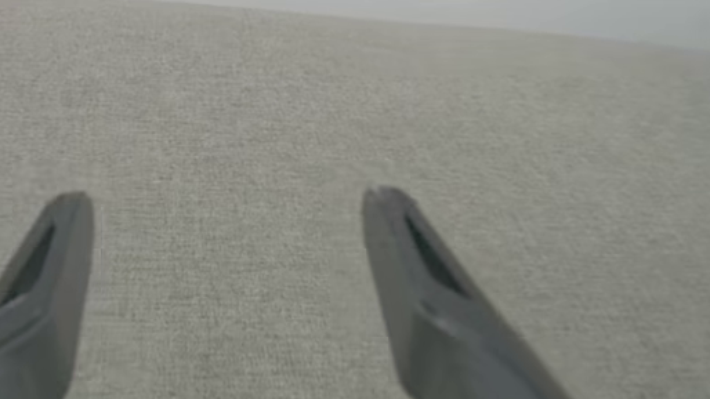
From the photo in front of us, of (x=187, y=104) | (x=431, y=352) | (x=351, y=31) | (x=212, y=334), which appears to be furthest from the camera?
(x=351, y=31)

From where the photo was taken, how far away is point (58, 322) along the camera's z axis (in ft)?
0.265

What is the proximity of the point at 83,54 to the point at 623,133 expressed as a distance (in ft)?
0.898

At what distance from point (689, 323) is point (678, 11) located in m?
0.563

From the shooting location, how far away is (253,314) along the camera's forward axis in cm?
22.3

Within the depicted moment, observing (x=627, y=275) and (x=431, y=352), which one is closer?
(x=431, y=352)

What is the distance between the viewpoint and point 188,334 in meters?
0.212

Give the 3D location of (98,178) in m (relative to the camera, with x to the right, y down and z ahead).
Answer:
(-0.099, -0.007, 0.253)

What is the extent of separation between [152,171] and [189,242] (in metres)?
0.041

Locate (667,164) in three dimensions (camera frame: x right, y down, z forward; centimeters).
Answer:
(14.4, -1.8, 34.6)

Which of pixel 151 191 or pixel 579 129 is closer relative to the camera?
pixel 151 191

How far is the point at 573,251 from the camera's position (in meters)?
0.281

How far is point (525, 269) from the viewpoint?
0.267 m

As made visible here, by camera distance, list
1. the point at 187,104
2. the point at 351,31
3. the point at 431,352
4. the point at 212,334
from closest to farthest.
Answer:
the point at 431,352, the point at 212,334, the point at 187,104, the point at 351,31

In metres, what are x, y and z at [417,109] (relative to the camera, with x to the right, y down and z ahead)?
(0.030, -0.044, 0.338)

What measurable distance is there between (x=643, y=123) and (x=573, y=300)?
0.494 feet

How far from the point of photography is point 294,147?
29.3 cm

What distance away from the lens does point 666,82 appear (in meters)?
0.427

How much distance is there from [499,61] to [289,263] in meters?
0.218

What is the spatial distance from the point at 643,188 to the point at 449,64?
0.388 ft

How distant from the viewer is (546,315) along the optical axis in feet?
0.829

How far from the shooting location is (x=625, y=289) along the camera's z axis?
0.271 m

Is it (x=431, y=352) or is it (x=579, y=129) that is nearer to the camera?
(x=431, y=352)
